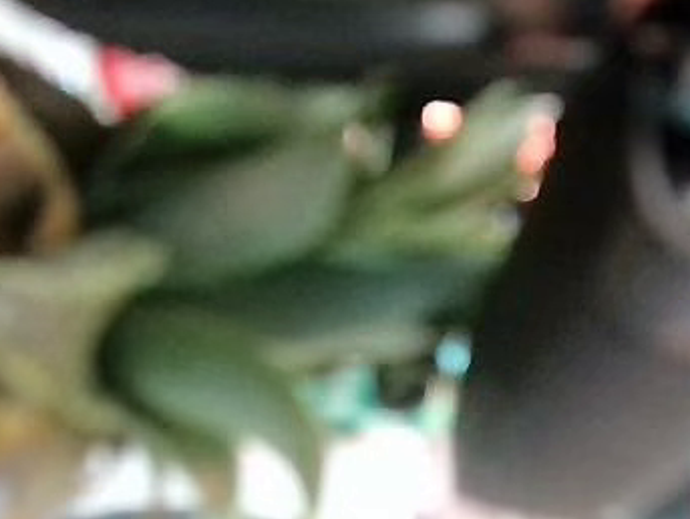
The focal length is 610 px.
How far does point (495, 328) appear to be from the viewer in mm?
81

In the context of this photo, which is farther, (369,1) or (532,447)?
(532,447)

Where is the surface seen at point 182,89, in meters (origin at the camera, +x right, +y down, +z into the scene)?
(-0.025, -0.026, 0.102)

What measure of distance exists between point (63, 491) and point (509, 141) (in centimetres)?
8.7

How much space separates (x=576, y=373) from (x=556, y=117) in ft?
0.095

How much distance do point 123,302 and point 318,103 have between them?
4.6cm

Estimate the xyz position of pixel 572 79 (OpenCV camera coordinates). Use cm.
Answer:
(2.4, -1.9, 6.2)

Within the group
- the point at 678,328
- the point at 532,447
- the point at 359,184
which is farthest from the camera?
the point at 359,184

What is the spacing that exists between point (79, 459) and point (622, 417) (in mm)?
83

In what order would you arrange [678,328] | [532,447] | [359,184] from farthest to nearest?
1. [359,184]
2. [532,447]
3. [678,328]

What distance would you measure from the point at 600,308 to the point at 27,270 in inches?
3.23

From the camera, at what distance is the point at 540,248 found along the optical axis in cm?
6.6

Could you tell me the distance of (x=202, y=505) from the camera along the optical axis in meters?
0.098

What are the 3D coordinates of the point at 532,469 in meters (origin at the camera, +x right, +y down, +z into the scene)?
(0.024, 0.028, 0.075)

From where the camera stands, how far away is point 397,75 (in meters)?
0.069

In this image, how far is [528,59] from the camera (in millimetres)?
59

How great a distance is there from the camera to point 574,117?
0.061 metres

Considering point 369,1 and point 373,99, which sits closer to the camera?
point 369,1

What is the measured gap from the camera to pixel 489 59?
6.1cm

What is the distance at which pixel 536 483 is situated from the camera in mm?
77

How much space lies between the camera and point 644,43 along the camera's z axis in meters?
0.053

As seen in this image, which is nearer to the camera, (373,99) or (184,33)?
(184,33)
